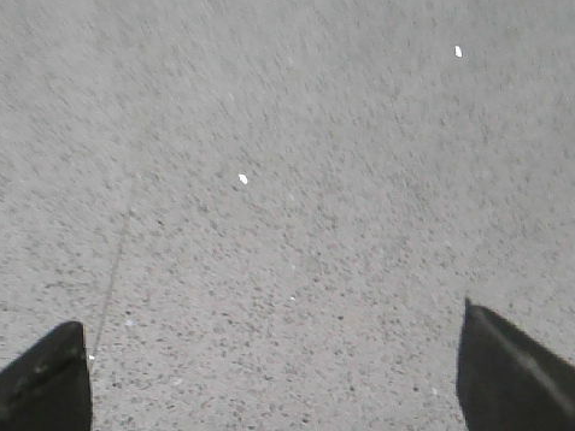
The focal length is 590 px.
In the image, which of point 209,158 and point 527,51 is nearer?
point 209,158

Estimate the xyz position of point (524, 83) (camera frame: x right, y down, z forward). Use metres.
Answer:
(0.172, -0.096, 0.438)

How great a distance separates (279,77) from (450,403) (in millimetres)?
243

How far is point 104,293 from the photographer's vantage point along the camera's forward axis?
30.6cm

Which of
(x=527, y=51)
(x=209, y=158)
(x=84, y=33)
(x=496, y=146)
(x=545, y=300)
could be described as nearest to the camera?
(x=545, y=300)

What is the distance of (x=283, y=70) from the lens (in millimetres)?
425

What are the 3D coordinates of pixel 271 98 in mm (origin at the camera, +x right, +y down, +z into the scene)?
(-11, -81, 406)

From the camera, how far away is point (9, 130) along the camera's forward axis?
367mm

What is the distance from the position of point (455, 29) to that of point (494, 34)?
31 millimetres

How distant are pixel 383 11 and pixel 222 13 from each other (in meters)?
0.131

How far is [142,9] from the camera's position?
1.493 feet

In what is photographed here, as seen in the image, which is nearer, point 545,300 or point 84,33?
point 545,300

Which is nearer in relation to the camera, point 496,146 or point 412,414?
point 412,414

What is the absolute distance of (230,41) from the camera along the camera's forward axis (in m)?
0.440

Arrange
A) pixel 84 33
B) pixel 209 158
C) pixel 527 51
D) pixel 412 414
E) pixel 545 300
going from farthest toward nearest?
pixel 527 51 > pixel 84 33 > pixel 209 158 > pixel 545 300 > pixel 412 414

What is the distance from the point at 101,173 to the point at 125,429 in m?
0.153

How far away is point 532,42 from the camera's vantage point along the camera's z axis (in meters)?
0.470

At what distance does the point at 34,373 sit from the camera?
0.298 feet

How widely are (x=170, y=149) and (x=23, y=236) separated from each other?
0.330 feet

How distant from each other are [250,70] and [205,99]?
44 mm

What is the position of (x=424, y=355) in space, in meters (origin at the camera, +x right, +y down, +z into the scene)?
(0.068, 0.070, 0.302)

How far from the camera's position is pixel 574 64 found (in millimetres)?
457

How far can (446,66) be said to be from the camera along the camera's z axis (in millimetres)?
444
